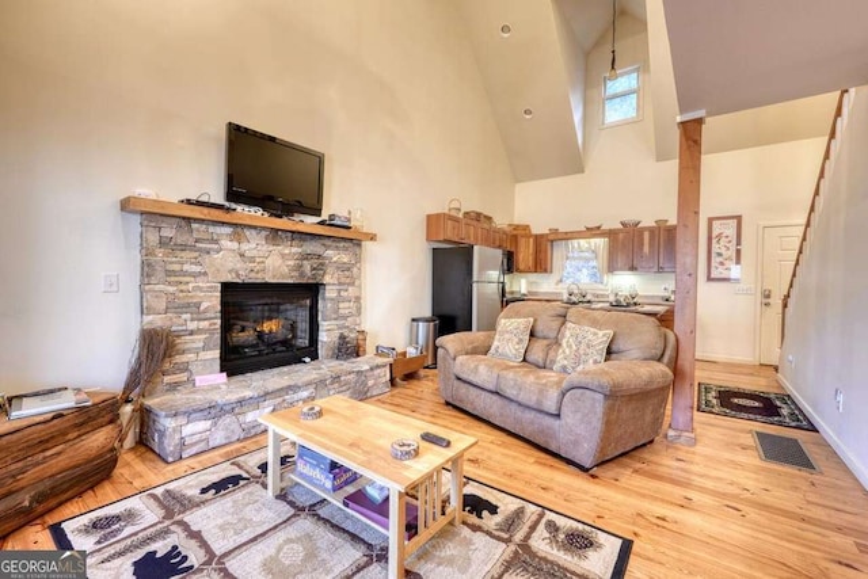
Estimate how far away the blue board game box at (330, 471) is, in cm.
185.6
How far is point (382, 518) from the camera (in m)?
1.691
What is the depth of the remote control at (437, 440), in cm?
177.0
